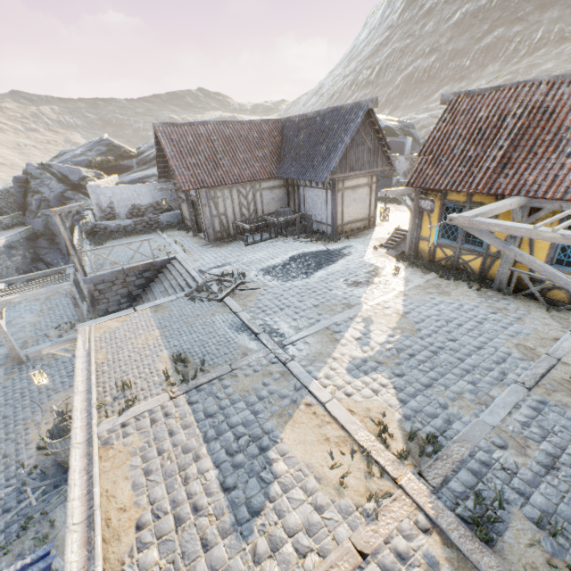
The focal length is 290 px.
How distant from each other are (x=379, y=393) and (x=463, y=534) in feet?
7.87

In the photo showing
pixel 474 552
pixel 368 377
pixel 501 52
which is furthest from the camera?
pixel 501 52

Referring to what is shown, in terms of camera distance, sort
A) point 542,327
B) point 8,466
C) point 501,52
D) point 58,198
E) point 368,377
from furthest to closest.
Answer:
point 501,52, point 58,198, point 8,466, point 542,327, point 368,377

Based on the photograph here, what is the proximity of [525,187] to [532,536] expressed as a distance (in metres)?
7.86

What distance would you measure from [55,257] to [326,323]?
2452 centimetres

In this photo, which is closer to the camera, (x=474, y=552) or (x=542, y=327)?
(x=474, y=552)

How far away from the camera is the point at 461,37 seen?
75625 mm

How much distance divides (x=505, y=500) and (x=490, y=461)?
548 mm

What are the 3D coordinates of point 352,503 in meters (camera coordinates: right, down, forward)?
(0.97, 3.14, 4.11)

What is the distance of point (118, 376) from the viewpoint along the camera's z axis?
686 centimetres

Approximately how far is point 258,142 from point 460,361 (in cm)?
1564

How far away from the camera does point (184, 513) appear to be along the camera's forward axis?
416 centimetres

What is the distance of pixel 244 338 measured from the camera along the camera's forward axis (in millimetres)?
7859

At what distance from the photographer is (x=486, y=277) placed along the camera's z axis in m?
9.47

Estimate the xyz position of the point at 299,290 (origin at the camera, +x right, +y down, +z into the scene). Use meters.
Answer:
(0.49, 0.17, 10.09)

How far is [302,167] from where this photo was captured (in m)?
14.7

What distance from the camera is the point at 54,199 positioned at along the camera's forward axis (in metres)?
23.2

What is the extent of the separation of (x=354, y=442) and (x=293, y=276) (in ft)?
23.1

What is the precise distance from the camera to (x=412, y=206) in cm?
1079

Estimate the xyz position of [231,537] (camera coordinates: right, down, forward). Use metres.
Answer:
(-0.73, 3.41, 3.86)

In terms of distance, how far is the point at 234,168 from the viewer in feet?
50.8

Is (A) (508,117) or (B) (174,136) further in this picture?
(B) (174,136)

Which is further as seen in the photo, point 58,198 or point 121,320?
point 58,198
